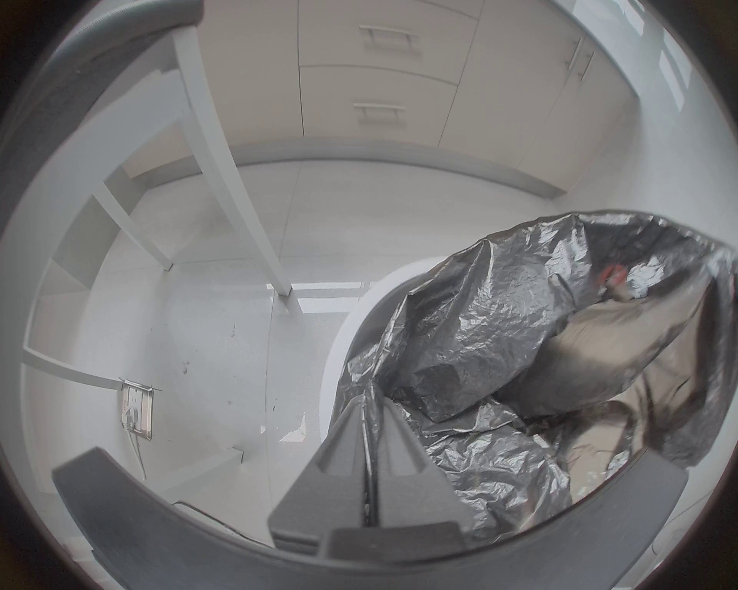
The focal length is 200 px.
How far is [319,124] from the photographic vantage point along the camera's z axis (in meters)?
0.488

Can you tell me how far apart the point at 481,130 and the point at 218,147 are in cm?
77.4

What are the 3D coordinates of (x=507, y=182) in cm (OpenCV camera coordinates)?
(65.4, -53.4, 73.8)

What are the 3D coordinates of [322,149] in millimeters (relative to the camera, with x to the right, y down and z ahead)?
(-163, -526, 609)

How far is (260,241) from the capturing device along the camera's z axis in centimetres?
25.5

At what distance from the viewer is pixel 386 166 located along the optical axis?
668 mm

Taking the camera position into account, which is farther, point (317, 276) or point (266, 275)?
point (317, 276)

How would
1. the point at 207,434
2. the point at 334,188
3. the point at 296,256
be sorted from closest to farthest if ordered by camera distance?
the point at 207,434 → the point at 296,256 → the point at 334,188

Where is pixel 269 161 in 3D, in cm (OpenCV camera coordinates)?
(-37.5, -51.1, 62.4)

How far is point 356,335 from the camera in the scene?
11.8 centimetres

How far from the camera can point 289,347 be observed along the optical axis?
358 mm

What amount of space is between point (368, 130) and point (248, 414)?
2.645ft

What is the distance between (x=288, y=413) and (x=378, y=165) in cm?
80.2

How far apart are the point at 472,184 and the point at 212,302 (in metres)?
0.969

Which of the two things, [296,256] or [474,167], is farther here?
[474,167]

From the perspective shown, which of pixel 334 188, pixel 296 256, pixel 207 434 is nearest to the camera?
pixel 207 434

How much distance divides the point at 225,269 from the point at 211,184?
1.056ft

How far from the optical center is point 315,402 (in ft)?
1.061

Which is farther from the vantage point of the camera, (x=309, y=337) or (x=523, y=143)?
(x=523, y=143)

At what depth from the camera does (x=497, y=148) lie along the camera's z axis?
554 millimetres

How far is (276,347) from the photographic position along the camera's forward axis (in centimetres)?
35.5

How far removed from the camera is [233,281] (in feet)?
1.325

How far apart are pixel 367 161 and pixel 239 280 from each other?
61.6 cm
